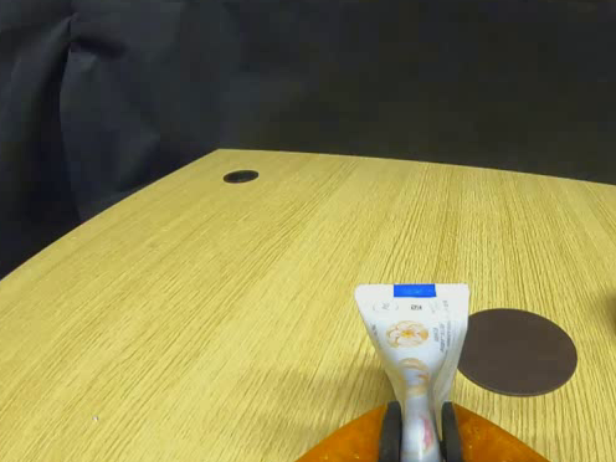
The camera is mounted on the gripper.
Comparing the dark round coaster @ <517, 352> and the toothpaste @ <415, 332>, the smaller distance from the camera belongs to the toothpaste.
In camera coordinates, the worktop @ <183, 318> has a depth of thirty-two centimetres.
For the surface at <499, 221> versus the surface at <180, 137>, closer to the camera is the surface at <499, 221>.
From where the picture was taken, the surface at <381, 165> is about fifty-six centimetres away.
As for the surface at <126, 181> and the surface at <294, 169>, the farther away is the surface at <126, 181>.
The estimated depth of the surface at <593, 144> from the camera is forty-five centimetres.
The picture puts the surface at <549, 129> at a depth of forty-six centimetres.
